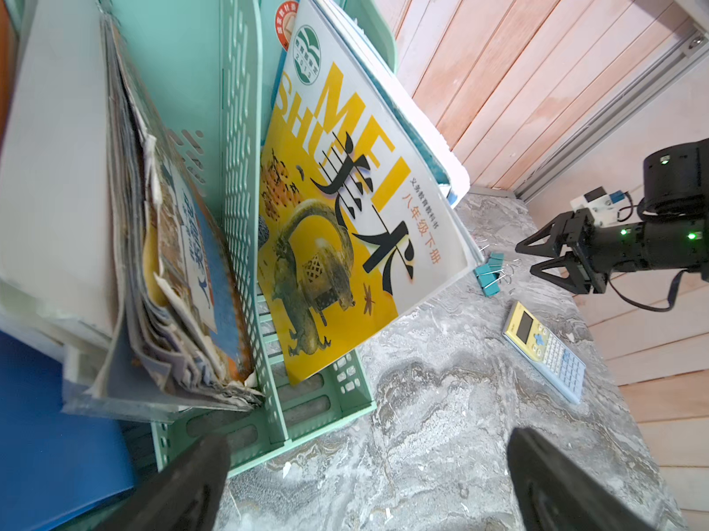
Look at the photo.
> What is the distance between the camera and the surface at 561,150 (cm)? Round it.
Approximately 63 centimeters.
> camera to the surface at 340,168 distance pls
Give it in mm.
Roughly 207 millimeters.
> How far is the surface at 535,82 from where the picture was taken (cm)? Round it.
Roughly 49 centimeters from the viewpoint.
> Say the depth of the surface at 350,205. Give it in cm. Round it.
It's roughly 21 centimeters from the lens.
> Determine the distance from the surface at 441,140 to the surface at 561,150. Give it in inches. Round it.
About 25 inches.
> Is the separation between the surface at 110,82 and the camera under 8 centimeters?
nope
